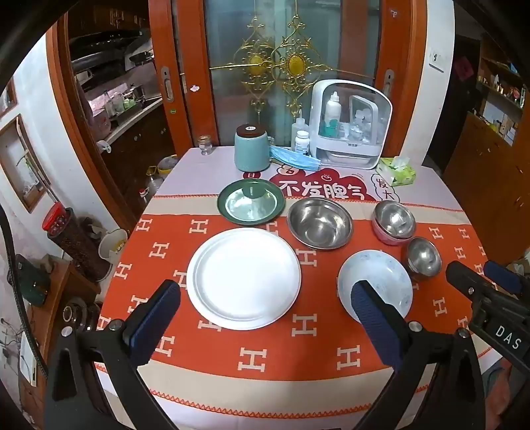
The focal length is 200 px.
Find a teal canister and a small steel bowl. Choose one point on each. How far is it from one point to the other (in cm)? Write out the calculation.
Teal canister: pixel (251, 141), depth: about 56.5 cm
Small steel bowl: pixel (317, 221), depth: about 49.7 cm
Difference across the image: about 29.4 cm
Depth difference = 56.5 - 49.7 = 6.8 cm
Distance = sqrt(difference across the image^2 + depth difference^2) = sqrt(29.4^2 + 6.8^2) = 30.2 cm
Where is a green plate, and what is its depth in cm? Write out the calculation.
Location: (249, 202)
Edges: (217, 202), (285, 202)
Apparent size = 285 - 217 = 68 px
True size: about 18.0 cm
Distance from the camera = focal length * true size / apparent size = 200 * 18.0 / 68 = 52.9 cm
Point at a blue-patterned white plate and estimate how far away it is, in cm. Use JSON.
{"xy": [378, 268], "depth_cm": 40.1}
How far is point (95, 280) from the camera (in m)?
1.080
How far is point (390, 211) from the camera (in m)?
0.453
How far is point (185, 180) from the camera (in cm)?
63.5
